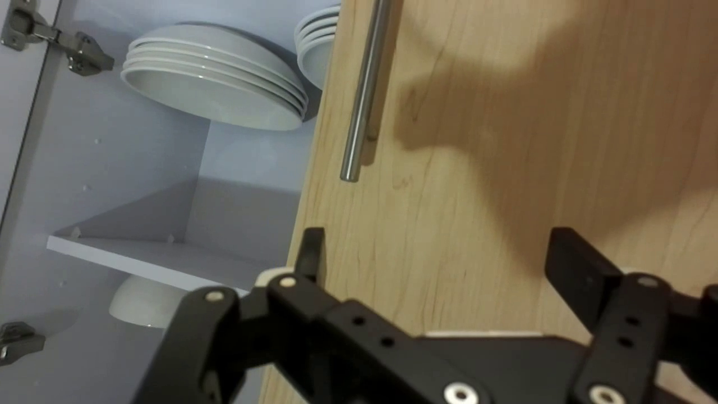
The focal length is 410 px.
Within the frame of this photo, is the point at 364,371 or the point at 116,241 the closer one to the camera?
the point at 364,371

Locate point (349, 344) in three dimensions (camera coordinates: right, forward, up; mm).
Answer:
(-2, 85, -29)

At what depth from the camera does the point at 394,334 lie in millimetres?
87

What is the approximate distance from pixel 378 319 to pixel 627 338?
53 millimetres

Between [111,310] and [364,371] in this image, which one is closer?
[364,371]

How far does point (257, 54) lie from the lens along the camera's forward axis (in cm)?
49.2

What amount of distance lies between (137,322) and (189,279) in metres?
0.141

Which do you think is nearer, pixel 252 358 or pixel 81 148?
pixel 252 358

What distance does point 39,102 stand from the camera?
18.75 inches

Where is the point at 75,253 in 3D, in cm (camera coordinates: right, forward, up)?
(-33.9, 48.8, -6.0)

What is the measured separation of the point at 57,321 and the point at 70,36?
0.357 meters

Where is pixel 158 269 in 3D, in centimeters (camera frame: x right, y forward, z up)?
(-22.0, 44.6, -7.2)

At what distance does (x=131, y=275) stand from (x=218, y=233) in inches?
6.31

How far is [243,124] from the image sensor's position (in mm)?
653

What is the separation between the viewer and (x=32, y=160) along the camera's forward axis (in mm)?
476

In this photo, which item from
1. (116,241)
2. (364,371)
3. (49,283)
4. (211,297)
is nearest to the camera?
(364,371)

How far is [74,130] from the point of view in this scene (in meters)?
0.517

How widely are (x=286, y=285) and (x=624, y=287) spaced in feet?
0.305

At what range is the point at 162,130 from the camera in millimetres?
641

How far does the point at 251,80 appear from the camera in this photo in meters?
0.477

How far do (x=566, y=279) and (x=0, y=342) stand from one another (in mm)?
589

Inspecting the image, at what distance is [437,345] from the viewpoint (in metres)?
0.092

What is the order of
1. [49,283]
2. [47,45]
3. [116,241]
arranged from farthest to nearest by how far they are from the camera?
1. [116,241]
2. [49,283]
3. [47,45]
